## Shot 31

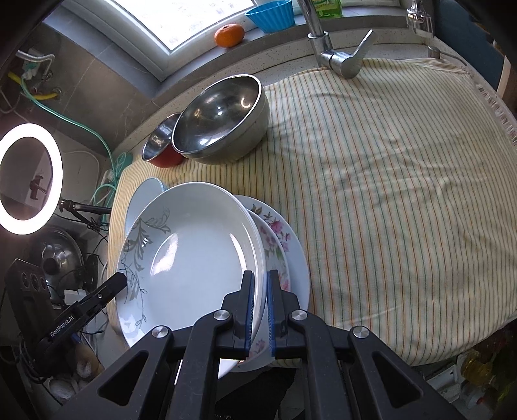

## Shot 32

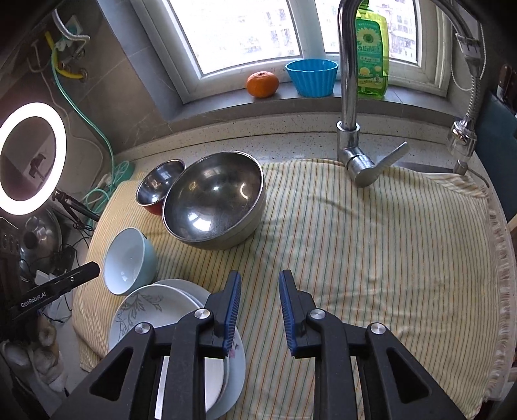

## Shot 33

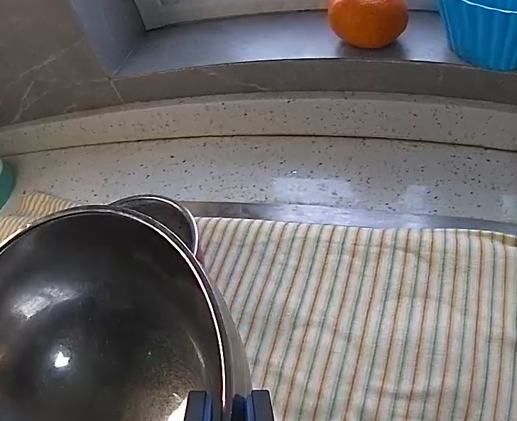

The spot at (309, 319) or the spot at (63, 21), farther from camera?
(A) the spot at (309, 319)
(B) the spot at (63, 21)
B
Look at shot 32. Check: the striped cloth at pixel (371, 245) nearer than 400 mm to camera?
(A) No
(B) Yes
B
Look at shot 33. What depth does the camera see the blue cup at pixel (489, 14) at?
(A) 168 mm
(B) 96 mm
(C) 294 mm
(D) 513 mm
C
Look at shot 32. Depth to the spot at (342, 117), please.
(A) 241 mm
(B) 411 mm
A
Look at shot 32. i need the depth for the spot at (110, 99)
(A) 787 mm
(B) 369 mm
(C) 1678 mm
B
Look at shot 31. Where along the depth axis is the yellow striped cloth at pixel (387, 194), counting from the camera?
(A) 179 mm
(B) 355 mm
A
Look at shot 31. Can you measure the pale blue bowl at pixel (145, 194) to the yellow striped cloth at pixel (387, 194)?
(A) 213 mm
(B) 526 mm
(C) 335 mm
C
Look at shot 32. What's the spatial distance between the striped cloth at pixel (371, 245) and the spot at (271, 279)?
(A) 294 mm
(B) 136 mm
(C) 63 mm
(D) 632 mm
B
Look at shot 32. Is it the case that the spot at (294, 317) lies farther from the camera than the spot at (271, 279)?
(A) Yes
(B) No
B
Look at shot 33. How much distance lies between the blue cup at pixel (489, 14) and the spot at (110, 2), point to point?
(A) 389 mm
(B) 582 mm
A
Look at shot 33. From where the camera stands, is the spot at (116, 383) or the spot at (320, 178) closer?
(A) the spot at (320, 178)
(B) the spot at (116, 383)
B
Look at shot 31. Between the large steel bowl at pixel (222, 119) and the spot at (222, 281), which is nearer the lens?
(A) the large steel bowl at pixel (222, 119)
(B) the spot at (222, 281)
B
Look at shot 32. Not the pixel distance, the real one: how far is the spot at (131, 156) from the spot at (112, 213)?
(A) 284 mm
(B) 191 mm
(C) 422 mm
A
